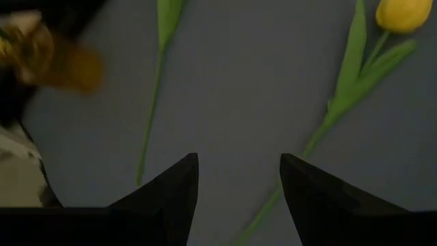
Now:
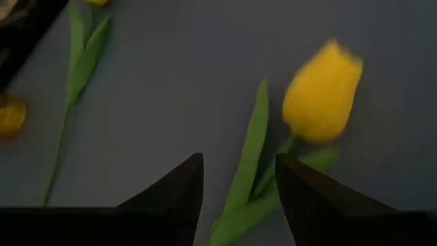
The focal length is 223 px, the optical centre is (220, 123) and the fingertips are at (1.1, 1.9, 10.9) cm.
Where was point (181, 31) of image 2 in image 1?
out of view
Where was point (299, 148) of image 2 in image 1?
[391, 40]
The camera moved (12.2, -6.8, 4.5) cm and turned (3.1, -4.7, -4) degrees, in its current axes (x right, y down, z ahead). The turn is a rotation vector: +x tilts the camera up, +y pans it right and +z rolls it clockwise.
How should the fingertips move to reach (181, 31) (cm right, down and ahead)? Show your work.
Match in image 1: out of view, so can't triangulate
Estimated depth: about 19.4 cm
Right of the camera = (x - centre x) * depth / focal length = (181 - 220) * 19.4 / 223 = -3.4 cm
Down from the camera = (y - centre y) * depth / focal length = (31 - 123) * 19.4 / 223 = -8.0 cm
Offset = (right, down, depth) - fingertips = (-3.4, -8.0, 19.4) - (1.1, 1.9, 10.9) = (-4.5, -9.9, 8.5) cm
Is that point where the fingertips would close? no
